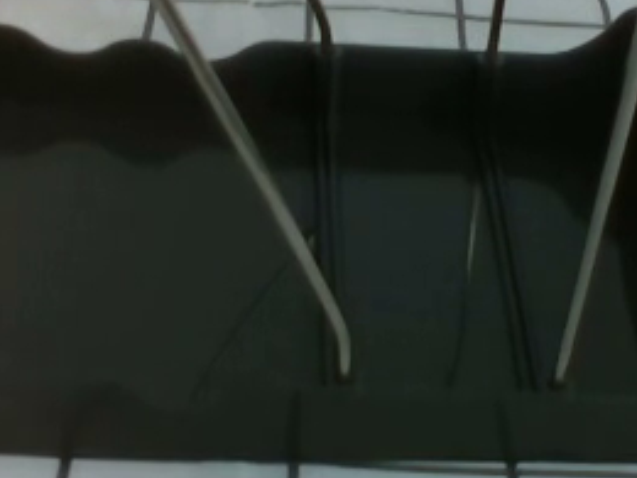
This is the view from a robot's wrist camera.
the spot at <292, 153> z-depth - 43.4cm
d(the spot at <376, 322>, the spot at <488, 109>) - 9.8cm
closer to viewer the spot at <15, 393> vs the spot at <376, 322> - the spot at <15, 393>
